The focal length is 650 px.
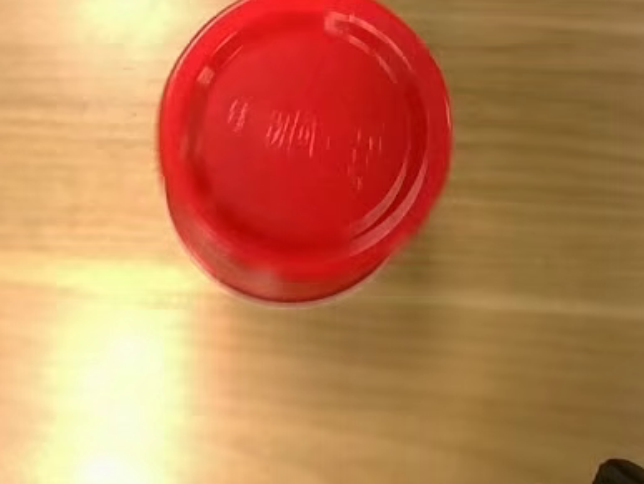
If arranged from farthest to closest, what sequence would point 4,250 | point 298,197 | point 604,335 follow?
point 604,335 > point 4,250 > point 298,197

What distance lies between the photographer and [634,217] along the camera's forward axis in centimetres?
26.0

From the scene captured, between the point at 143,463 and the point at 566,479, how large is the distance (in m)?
0.168

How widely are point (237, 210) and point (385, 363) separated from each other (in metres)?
0.135

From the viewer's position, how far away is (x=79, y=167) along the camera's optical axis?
0.242m

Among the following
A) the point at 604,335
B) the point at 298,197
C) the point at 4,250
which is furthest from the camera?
the point at 604,335

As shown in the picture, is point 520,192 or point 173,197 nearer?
point 173,197

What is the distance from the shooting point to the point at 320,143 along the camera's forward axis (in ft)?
0.453

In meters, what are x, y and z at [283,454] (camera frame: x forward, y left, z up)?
(0.251, 0.015, -0.084)

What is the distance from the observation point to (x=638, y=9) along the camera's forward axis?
0.846 ft

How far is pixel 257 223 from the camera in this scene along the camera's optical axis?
0.137 meters

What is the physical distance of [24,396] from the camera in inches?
9.51

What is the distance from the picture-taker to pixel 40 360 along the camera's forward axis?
0.242 meters

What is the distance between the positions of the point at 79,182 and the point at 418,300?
137 mm

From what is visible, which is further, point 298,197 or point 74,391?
point 74,391

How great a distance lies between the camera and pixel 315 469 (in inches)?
9.91

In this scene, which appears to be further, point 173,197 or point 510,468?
point 510,468

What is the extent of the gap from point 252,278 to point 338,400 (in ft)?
0.388

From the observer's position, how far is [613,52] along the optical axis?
0.258m

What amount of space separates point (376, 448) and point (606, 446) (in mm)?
92

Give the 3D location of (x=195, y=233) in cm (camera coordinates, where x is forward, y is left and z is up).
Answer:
(14.4, 2.8, 0.2)

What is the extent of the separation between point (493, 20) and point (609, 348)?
134 mm

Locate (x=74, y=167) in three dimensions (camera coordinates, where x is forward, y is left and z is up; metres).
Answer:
(0.241, 0.094, 0.028)
